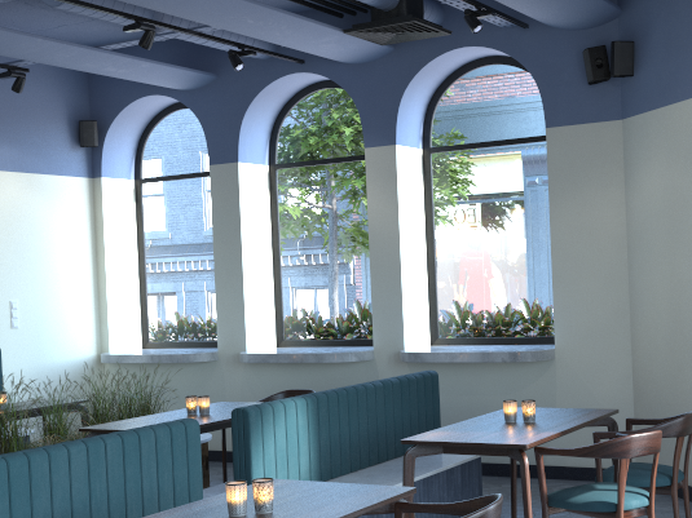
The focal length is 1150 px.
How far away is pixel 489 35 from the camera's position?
8968 mm

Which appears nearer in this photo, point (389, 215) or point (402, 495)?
point (402, 495)

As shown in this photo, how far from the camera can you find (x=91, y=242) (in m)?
11.0

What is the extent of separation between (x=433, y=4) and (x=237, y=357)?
139 inches

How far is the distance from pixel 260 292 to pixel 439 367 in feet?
6.65

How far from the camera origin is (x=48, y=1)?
25.8 ft

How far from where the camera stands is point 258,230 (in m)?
10.4

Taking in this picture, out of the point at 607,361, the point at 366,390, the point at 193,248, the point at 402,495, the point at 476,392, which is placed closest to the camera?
the point at 402,495

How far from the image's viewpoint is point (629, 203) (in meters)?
8.36

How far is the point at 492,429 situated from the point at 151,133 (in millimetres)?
6291

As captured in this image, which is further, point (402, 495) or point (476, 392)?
point (476, 392)

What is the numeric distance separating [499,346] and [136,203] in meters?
4.20

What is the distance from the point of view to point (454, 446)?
5864 millimetres

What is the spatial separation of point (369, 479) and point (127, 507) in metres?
1.79

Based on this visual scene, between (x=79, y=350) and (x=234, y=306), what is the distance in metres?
1.68

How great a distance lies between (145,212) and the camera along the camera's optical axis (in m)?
11.4

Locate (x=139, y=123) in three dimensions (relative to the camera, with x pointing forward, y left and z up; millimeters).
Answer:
(11253, 2015, 1320)

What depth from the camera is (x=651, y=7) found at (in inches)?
314

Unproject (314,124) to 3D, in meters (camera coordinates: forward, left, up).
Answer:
(10.39, 0.28, 1.21)

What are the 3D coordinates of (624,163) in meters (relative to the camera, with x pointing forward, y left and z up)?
(8.42, -2.04, 0.70)

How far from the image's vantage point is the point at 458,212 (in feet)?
31.7

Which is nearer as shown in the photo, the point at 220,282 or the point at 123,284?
the point at 220,282

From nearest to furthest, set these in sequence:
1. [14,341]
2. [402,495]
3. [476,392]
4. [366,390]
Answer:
[402,495]
[366,390]
[476,392]
[14,341]
